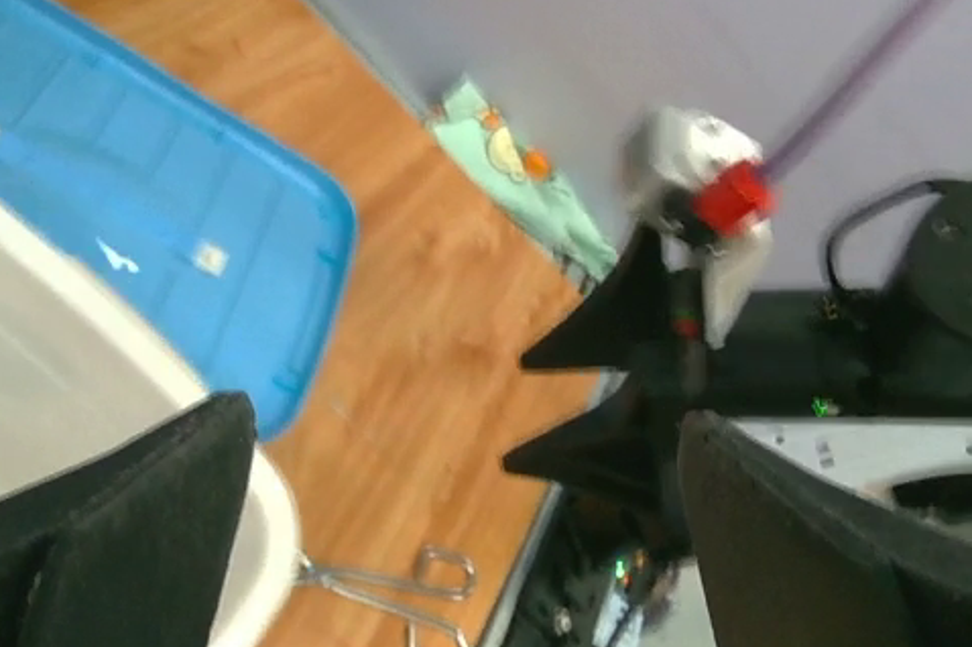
Which one's nearer to the gripper jaws — the white tub near (9,367) or the blue lid near (224,234)? Reply in plain English.
Out of the white tub near (9,367) and the blue lid near (224,234), the TCP is closer to the white tub.
